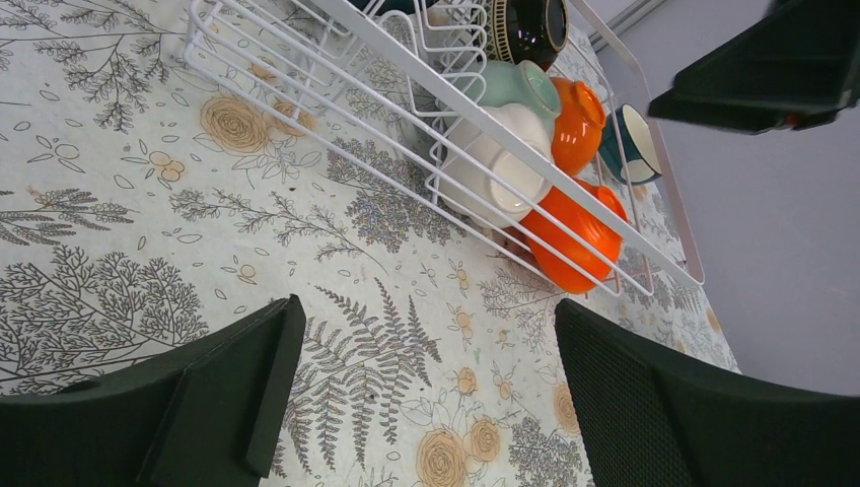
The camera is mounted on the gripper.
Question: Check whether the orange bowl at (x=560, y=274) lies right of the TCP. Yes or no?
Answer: Yes

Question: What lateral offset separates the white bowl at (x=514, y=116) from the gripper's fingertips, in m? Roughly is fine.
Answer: 0.06 metres to the right

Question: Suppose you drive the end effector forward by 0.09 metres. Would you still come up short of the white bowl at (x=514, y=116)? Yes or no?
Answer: Yes

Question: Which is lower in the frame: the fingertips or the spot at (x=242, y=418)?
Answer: The spot at (x=242, y=418)

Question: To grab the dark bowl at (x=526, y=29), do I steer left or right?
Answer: Right

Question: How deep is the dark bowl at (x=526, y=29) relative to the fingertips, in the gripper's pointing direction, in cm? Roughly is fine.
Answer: 32 centimetres

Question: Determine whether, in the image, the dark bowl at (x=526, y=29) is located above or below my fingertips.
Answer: Above

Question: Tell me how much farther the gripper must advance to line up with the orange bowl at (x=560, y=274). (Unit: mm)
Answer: 138 millimetres

